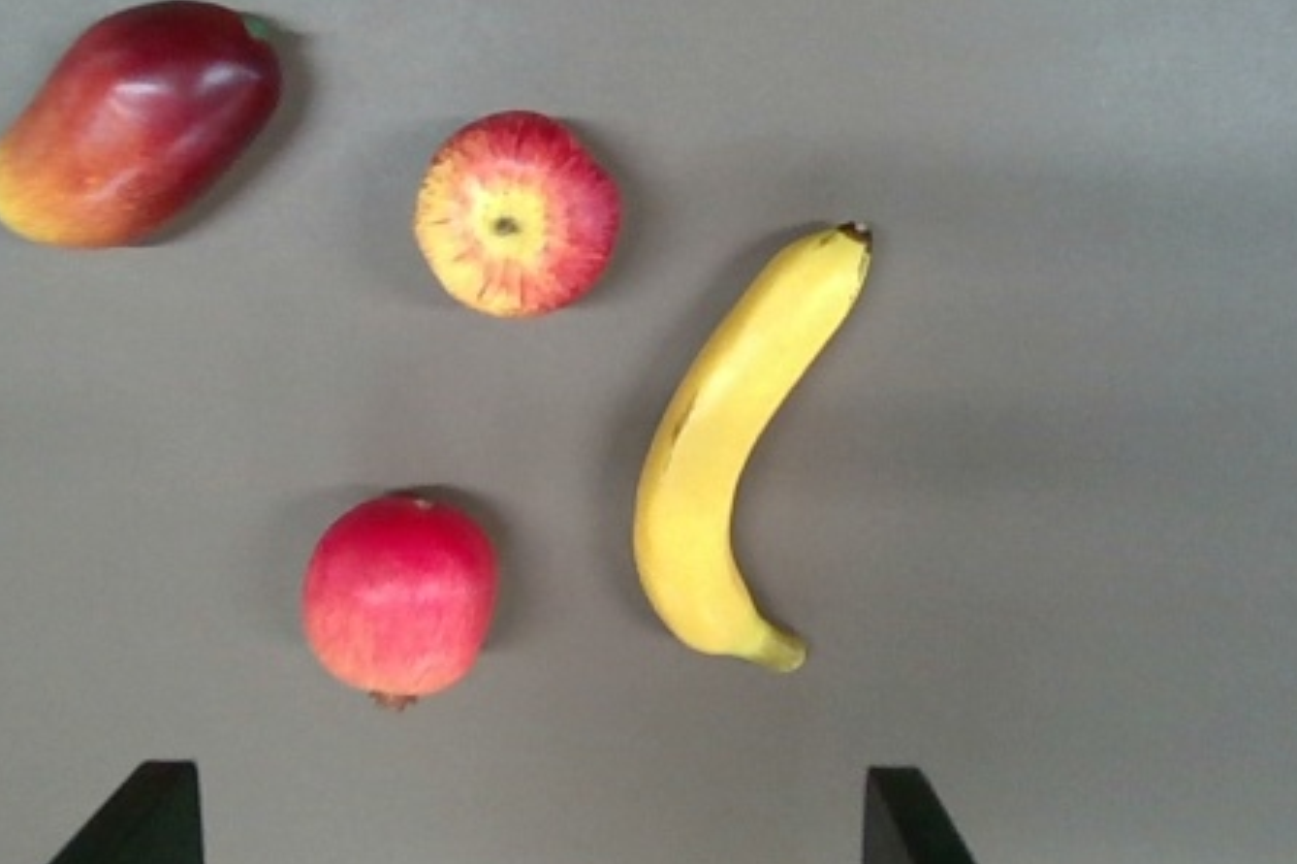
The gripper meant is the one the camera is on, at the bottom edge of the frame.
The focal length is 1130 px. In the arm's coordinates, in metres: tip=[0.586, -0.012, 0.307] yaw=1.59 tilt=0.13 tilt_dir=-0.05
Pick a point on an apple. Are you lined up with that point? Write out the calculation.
Apple: pixel (519, 210)
Where the gripper would land: (584, 387)
Error right in the image ≈ -0.020 m
Error up in the image ≈ 0.076 m
Image right, in the arm's axes = (cos(yaw), sin(yaw)) = (cos(1.59), sin(1.59)) = (-0.019, 1.000)
Image up, in the arm's axes = (-sin(yaw), cos(yaw)) = (-1.000, -0.019)
Move = error right * image right + error up * image up = -0.020 * (-0.019, 1.000) + 0.076 * (-1.000, -0.019) = (-0.076, -0.021) m
Target = tip + move = (0.586, -0.012) + (-0.076, -0.021) = (0.510, -0.033) m
Length of the move = sqrt((-0.076)^2 + (-0.021)^2) = 0.079 m
Lined up (within 0.02 m)? 0.079 >= 0.02, so no
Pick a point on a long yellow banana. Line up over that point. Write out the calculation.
Long yellow banana: pixel (789, 312)
Where the gripper would land: (584, 387)
Error right in the image ≈ 0.079 m
Error up in the image ≈ 0.035 m
Image right, in the arm's axes = (cos(yaw), sin(yaw)) = (cos(1.59), sin(1.59)) = (-0.019, 1.000)
Image up, in the arm's axes = (-sin(yaw), cos(yaw)) = (-1.000, -0.019)
Move = error right * image right + error up * image up = 0.079 * (-0.019, 1.000) + 0.035 * (-1.000, -0.019) = (-0.037, 0.078) m
Target = tip + move = (0.586, -0.012) + (-0.037, 0.078) = (0.549, 0.066) m
Length of the move = sqrt((-0.037)^2 + 0.078^2) = 0.086 m
Lined up already (within 0.02 m)? 0.086 >= 0.02, so no
